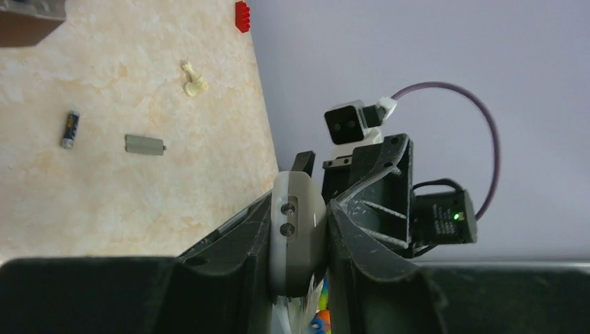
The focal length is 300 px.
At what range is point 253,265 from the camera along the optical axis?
0.075 meters

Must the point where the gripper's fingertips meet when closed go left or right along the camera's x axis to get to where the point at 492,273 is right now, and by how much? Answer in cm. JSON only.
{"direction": "right", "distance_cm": 2.1}

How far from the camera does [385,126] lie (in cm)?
78.4

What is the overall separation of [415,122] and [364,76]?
0.171 metres

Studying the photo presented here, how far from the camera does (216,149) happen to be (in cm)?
58.3

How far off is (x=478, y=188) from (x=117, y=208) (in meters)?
0.774

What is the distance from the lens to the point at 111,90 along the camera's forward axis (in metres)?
0.385

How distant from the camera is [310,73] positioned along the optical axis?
2.661ft

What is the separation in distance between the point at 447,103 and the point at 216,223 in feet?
1.957

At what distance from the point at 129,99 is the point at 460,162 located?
723 mm

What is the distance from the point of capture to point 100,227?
35.0cm

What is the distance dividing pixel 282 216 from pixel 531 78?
78.3 centimetres

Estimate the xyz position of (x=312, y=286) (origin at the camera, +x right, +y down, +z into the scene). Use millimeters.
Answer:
(4, 41, 103)

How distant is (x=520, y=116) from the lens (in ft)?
2.235

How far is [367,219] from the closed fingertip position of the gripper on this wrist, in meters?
0.090

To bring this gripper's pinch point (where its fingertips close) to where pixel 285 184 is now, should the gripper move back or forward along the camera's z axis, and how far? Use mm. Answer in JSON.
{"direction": "back", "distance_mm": 33}

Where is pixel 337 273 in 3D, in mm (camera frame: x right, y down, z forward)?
(11, 30, 86)

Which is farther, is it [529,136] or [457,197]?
[529,136]

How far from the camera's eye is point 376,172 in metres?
0.240

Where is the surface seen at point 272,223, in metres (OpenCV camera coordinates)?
(-0.010, 0.021, 0.110)

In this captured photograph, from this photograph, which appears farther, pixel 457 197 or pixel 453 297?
pixel 457 197

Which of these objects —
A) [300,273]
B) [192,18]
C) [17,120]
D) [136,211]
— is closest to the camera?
[300,273]

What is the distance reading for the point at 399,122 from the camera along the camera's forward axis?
769 millimetres

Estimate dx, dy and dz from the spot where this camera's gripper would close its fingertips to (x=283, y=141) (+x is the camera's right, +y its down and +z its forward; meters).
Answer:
(-0.049, -0.094, 0.739)

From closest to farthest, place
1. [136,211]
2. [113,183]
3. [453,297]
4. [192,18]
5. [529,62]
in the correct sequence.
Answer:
1. [453,297]
2. [113,183]
3. [136,211]
4. [192,18]
5. [529,62]

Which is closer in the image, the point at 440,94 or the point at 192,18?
the point at 192,18

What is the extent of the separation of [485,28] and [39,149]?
820mm
